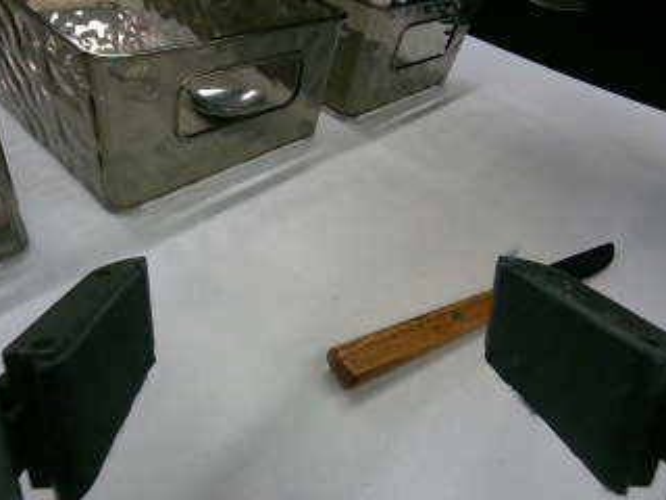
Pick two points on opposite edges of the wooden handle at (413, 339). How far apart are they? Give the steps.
True size ≈ 1.4 cm
Opposite edges: (407, 321), (419, 354)
Size in pixels = √((419 − 407)² + (354 − 321)²) = 35 px
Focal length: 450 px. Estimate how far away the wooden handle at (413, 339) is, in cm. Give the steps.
Depth = focal length × true size ÷ size in pixels = 450 × 1.4 ÷ 35 = 18.0 cm
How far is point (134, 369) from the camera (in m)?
0.09
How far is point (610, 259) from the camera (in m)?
0.25
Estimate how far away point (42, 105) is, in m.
0.22
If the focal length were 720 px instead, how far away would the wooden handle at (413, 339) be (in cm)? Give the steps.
Depth = focal length × true size ÷ size in pixels = 720 × 1.4 ÷ 35 = 28.8 cm
